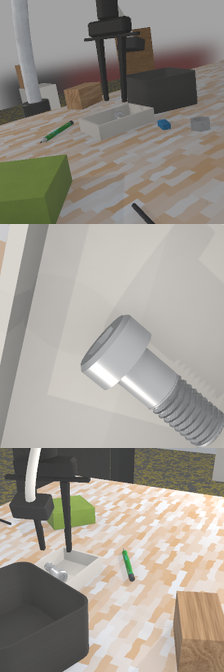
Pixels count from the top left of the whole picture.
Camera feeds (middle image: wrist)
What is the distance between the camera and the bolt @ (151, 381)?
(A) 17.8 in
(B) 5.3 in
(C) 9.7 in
B
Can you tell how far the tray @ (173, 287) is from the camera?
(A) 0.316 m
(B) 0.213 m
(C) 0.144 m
C
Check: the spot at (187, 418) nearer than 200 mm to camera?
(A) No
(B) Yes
B
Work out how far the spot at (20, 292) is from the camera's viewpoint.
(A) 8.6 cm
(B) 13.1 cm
B
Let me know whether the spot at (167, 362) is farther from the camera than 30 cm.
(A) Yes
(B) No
B
